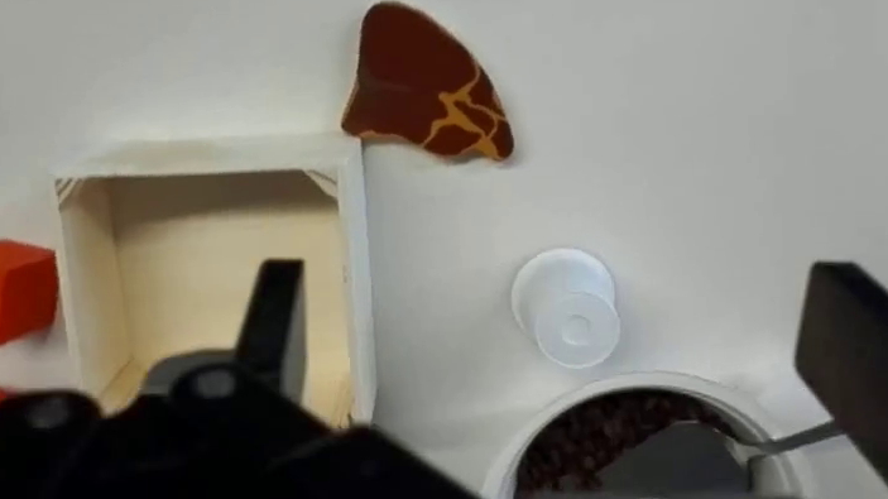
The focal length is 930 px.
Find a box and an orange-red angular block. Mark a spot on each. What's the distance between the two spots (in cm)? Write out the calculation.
Box: pixel (182, 209), depth: about 45.9 cm
Orange-red angular block: pixel (8, 303), depth: about 44.3 cm
Gap in the image plane: about 9.2 cm
Depth gap = 45.9 - 44.3 = 1.6 cm
Distance = sqrt(gap in the image plane^2 + depth gap^2) = sqrt(9.2^2 + 1.6^2) = 9.3 cm
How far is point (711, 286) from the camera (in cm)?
44.7
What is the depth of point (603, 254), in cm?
44.8
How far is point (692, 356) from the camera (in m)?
0.46
